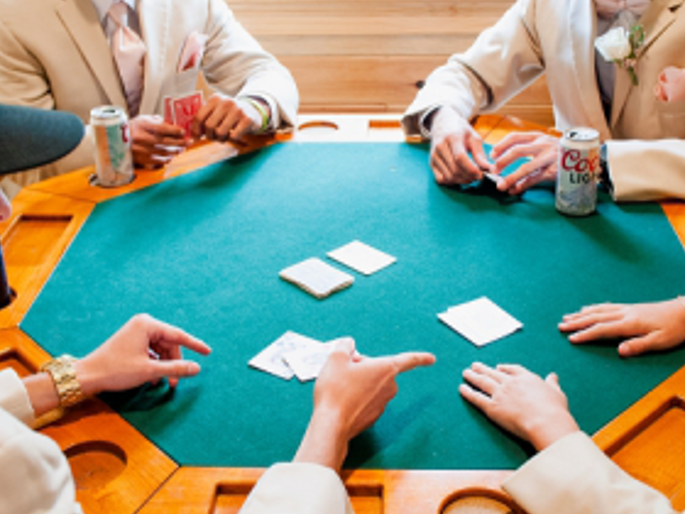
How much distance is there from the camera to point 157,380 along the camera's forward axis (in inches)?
55.1

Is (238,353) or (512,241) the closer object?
(238,353)

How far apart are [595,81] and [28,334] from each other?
1.59m

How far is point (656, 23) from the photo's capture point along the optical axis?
2.19 m

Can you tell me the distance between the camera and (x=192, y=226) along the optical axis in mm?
1901

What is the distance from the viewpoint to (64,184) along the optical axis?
2.10 m

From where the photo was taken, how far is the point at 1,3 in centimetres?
243

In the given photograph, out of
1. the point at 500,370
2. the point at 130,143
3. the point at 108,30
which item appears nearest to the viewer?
the point at 500,370

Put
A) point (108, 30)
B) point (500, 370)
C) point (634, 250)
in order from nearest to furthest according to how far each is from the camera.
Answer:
point (500, 370) < point (634, 250) < point (108, 30)

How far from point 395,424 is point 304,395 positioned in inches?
5.7

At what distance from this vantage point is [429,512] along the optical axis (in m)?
1.16

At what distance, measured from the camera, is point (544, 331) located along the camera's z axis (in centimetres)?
150

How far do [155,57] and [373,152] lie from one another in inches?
29.1

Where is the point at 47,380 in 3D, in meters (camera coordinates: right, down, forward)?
(-0.43, 0.18, 1.36)

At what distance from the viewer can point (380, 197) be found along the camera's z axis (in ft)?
6.62

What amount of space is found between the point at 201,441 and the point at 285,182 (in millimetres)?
940

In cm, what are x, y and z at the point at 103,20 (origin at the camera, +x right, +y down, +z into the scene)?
(-66, -65, 251)

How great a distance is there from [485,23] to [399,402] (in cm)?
256

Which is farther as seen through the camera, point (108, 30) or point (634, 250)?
point (108, 30)

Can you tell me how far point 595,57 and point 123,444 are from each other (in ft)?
5.45

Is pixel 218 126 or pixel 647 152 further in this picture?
pixel 218 126

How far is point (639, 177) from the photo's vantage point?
1.93 m

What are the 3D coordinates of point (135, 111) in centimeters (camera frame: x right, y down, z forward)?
(-60, -42, 264)
